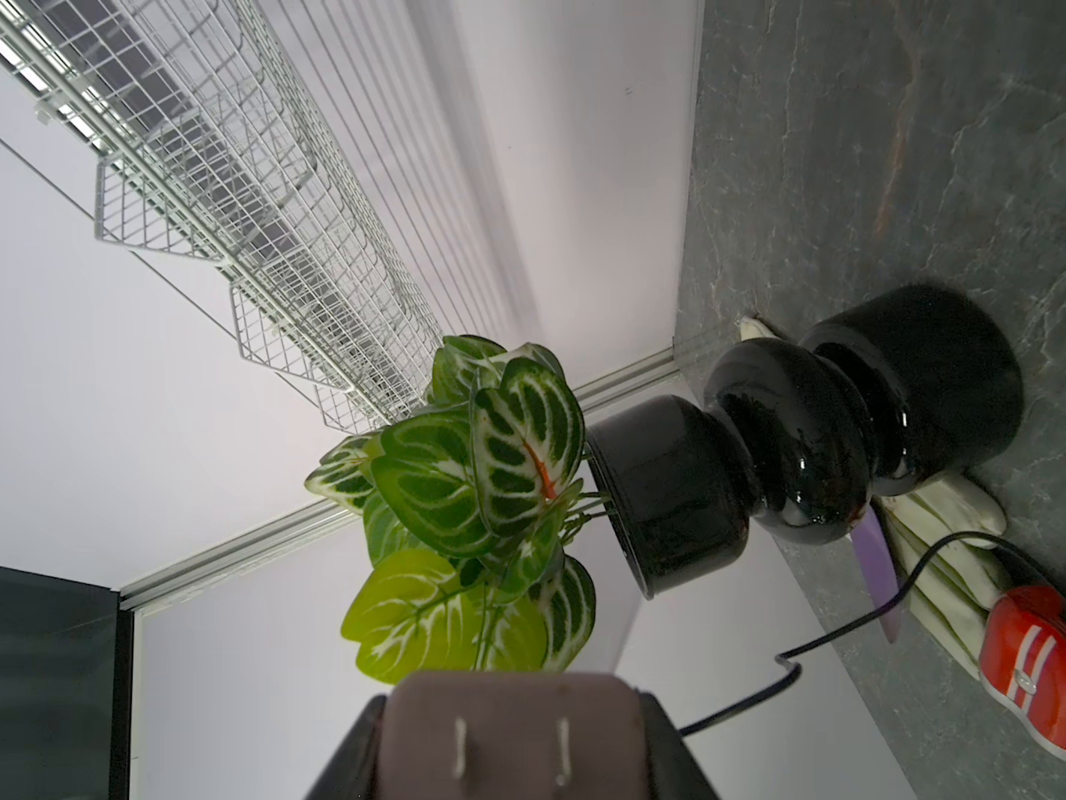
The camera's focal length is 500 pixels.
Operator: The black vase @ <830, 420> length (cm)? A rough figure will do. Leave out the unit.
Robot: 18
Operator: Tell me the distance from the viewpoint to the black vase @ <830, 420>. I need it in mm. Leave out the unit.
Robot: 220
